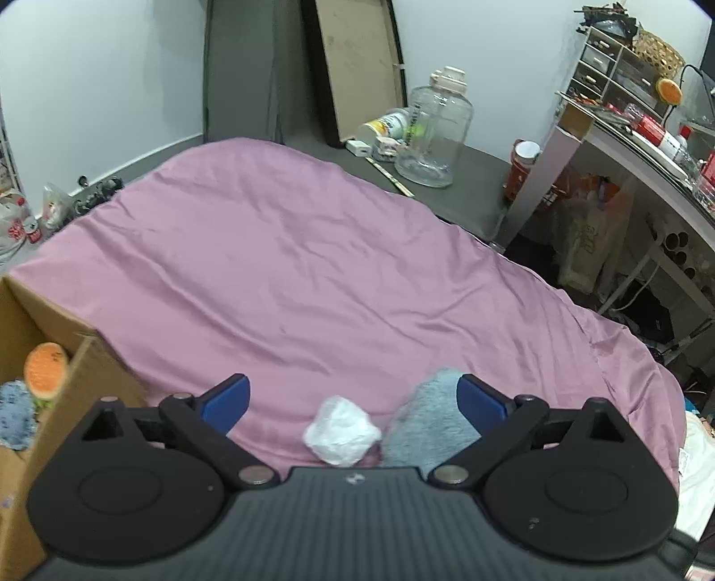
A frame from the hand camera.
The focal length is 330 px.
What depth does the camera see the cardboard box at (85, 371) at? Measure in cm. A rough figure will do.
14 cm.
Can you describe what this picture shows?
A black gripper with two blue-tipped fingers reaches over a table covered in a pink cloth, with a crumpled white item and a bluish-grey one on it, an open cardboard box at the left, and a glass jar and a cluttered shelf behind.
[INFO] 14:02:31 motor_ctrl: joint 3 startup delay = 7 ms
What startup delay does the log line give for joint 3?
7 ms
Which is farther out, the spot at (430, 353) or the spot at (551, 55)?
The spot at (551, 55).
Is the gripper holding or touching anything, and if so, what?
Nothing clearly in its grip
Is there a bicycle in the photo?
No, there is no bicycle in view.
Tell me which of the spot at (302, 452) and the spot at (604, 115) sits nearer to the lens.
The spot at (302, 452).
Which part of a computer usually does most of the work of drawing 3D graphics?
The graphics processor (GPU)
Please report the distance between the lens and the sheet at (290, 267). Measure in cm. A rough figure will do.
33 cm.
